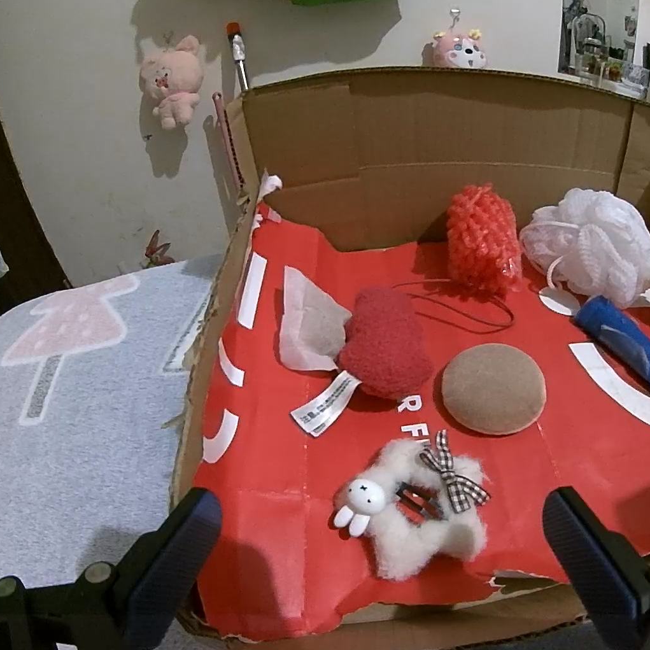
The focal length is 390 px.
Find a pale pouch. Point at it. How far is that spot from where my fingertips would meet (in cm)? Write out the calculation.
Where the fingertips would meet: pixel (380, 480), depth ≈ 13.1 cm
Pale pouch: pixel (307, 326), depth ≈ 18.9 cm
Forward = object depth − fingertip depth = 18.9 − 13.1 = 5.8 cm
Right of the fingertips ≈ -3.6 cm
Down from the fingertips ≈ -6.1 cm
Total distance = √(forward² + right² + down²) = √(5.8² + (-3.6)² + (-6.1)²) = 9.2 cm
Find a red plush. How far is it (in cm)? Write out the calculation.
Position in the image: (387, 352)
Edge pixels: (344, 332), (428, 353)
Size in pixels = √((428 − 344)² + (353 − 332)²) = 87 px
Real size ≈ 4.4 cm
Distance from the camera = focal length × real size ÷ size in pixels = 390 × 4.4 ÷ 87 = 19.7 cm
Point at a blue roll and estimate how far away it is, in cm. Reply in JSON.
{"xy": [624, 345], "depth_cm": 20.3}
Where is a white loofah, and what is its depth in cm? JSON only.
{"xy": [589, 243], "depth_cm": 21.4}
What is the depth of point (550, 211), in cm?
24.1
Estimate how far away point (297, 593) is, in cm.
12.7
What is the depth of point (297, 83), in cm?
18.6
